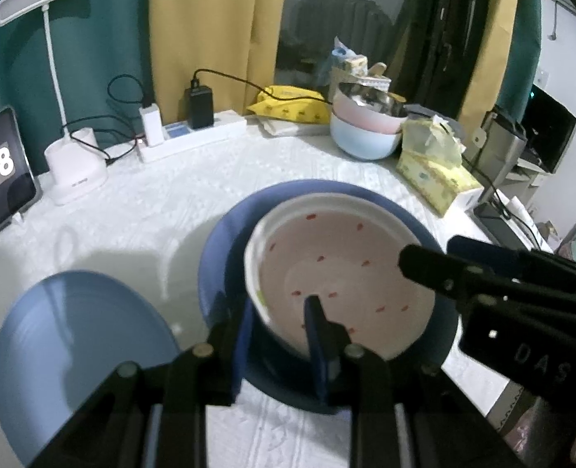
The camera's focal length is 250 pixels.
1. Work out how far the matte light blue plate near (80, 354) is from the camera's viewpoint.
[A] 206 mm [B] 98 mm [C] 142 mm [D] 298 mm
C
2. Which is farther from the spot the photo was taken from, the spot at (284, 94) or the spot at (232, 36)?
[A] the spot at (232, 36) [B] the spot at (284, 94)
B
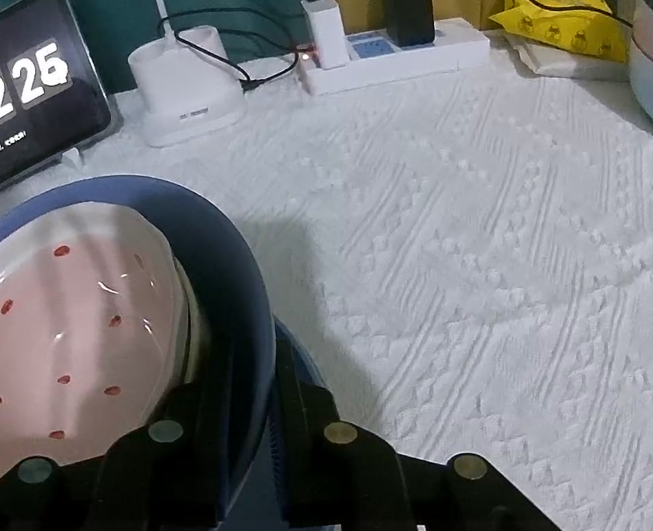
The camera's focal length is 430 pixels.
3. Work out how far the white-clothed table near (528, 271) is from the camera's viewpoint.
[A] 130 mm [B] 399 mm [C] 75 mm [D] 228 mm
D
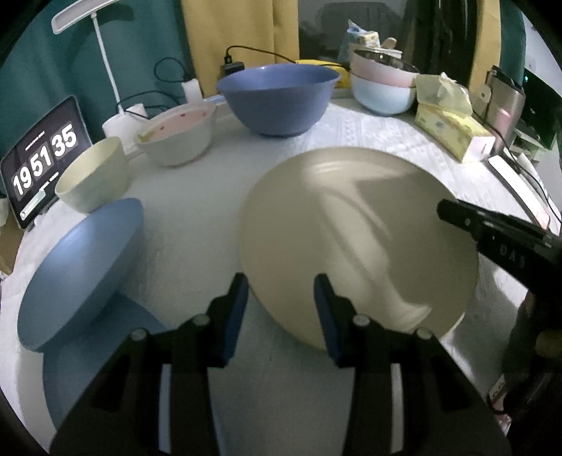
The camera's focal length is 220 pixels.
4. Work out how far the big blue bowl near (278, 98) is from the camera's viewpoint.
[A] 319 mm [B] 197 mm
B
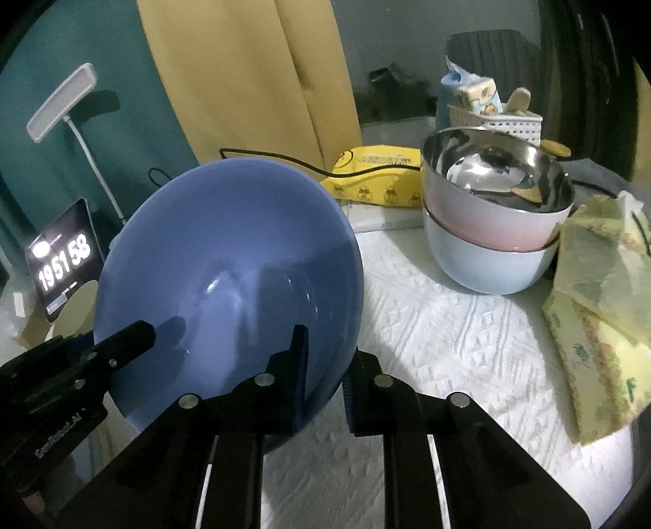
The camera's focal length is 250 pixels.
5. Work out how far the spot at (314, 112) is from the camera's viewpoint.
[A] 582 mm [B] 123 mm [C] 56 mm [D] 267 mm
D
